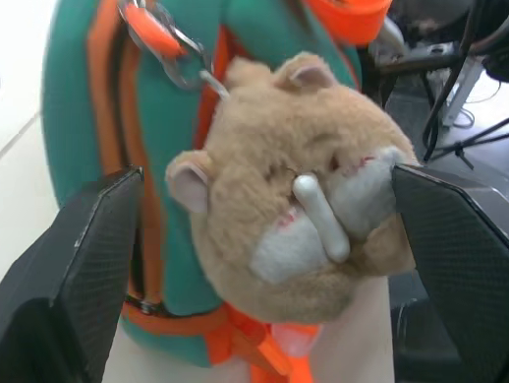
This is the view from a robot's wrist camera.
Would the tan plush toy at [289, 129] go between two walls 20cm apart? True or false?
True

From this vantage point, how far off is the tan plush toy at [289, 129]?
11.3cm

